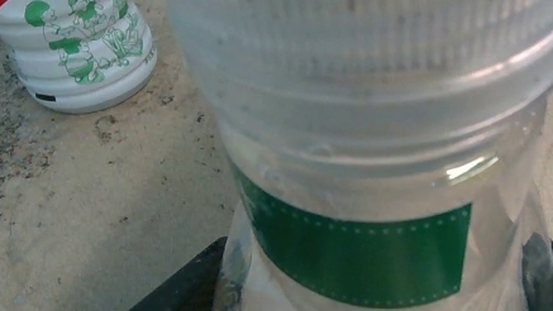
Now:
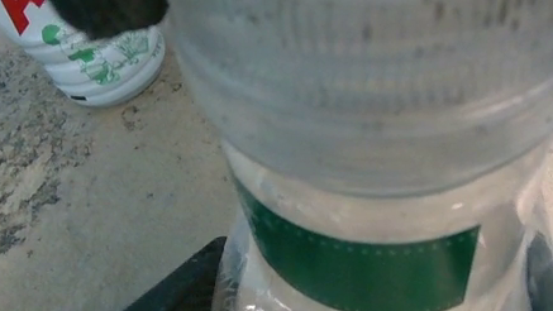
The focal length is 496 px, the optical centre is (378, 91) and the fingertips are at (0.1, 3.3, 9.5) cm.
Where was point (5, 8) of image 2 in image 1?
out of view
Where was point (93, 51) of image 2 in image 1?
[80, 41]
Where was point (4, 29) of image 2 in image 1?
out of view
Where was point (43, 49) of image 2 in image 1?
[21, 30]
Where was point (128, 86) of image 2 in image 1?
[110, 91]
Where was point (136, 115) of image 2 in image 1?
[113, 126]
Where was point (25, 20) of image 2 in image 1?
out of view
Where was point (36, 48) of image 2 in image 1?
[13, 27]
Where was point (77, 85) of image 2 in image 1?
[50, 80]
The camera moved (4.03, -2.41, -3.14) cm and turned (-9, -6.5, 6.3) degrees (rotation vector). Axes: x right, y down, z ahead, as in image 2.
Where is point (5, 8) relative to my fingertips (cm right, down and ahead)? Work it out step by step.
In image 1: out of view, so can't triangulate
Depth: about 23.9 cm
Right of the camera: about -18.2 cm
Down from the camera: about -4.1 cm
Offset = (right, down, depth) - fingertips = (-18.2, -4.1, 23.9) - (0.1, 3.3, 9.5) = (-18.3, -7.4, 14.4) cm
Between the fingers? no
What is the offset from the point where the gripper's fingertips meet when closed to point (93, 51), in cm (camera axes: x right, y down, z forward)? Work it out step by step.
In image 1: (80, 41)
Lens distortion: small
Corrected for the turn = (80, 41) rotated by (9, 6.5, -6.3) degrees = (139, -5)
Parallax in y = -5 - 51 = -56 px
Pixels from centre = -5 - 91 = -96 px
Depth = (focal length * move down - pixels from centre * move ahead) / parallax = (496 * (-2.41) - (-96) * (-3.14)) / (-56) = (-1195.36 - 301.44) / (-56) = -1496.8 / (-56) = 26.7 cm
Right of the camera: about -15.5 cm
Down from the camera: about -2.2 cm
Offset = (right, down, depth) - fingertips = (-15.5, -2.2, 26.7) - (0.1, 3.3, 9.5) = (-15.6, -5.5, 17.2) cm
Between the fingers? no
